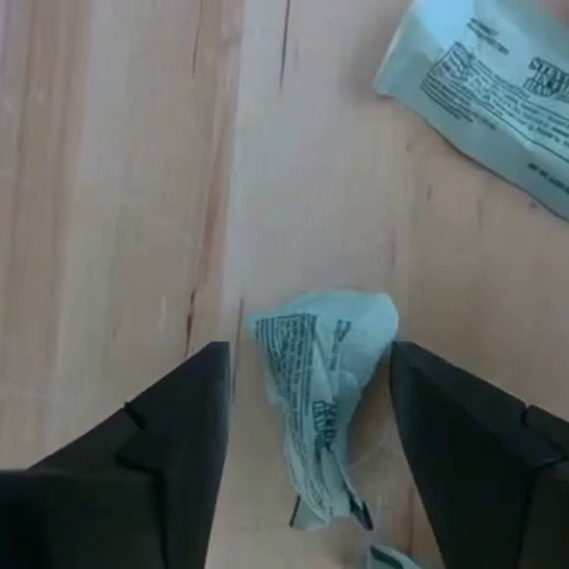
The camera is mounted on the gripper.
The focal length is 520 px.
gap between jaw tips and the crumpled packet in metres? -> roughly 0.004 m
